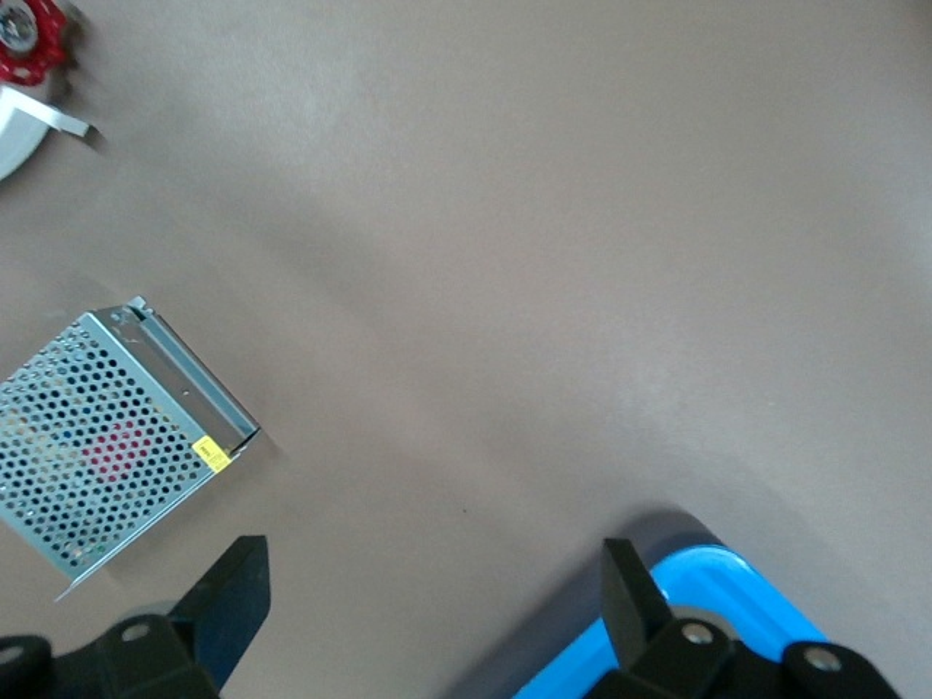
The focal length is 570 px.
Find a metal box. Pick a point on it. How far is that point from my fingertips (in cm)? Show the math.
Where the fingertips would meet: at (435, 569), depth ~ 16.4 cm
Metal box: at (118, 423), depth ~ 27.8 cm
Forward = object depth - fingertip depth = 27.8 - 16.4 = 11.4 cm
Right of the fingertips ~ -16.5 cm
Down from the fingertips ~ -2.9 cm
Distance = sqrt(forward**2 + right**2 + down**2) = sqrt(11.4**2 + (-16.5)**2 + (-2.9)**2) = 20.3 cm
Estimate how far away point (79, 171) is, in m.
0.288
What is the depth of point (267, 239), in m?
0.301
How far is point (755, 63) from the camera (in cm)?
30.0
